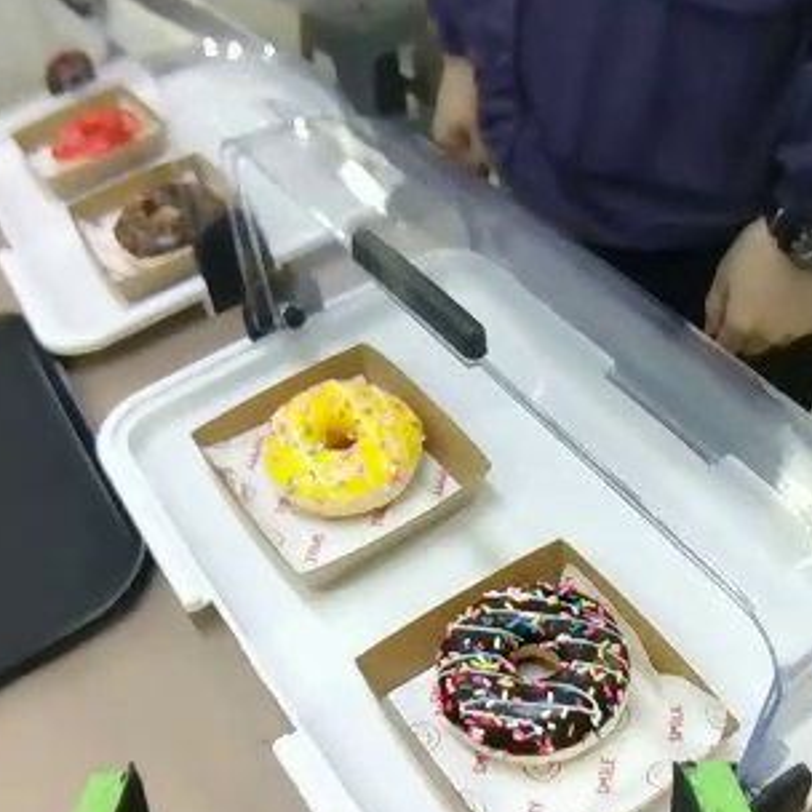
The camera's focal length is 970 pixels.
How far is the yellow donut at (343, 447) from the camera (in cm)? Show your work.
Actual size: about 8.9 cm
Edge pixels: (275, 483), (412, 414)
Size in pixels = sqrt((412 - 275)^2 + (483 - 414)^2) = 153 px
Depth = focal length * actual size / size in pixels = 970 * 8.9 / 153 = 56.4 cm
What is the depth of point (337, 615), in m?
0.519
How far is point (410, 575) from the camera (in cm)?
53.4
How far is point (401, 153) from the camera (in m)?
0.555
